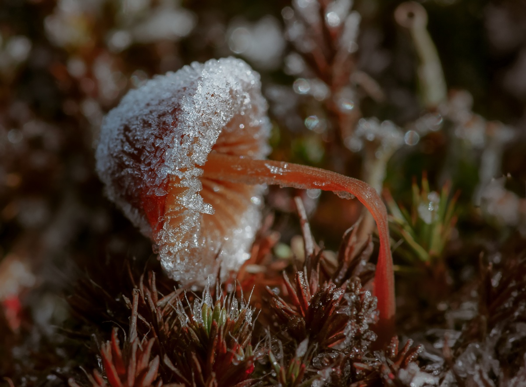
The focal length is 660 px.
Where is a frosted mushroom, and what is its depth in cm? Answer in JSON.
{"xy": [209, 171], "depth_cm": 5.2}
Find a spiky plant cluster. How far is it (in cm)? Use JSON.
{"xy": [423, 223], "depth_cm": 5.6}
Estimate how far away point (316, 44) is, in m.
0.065
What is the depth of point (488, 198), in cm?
6.3
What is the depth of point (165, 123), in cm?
4.9
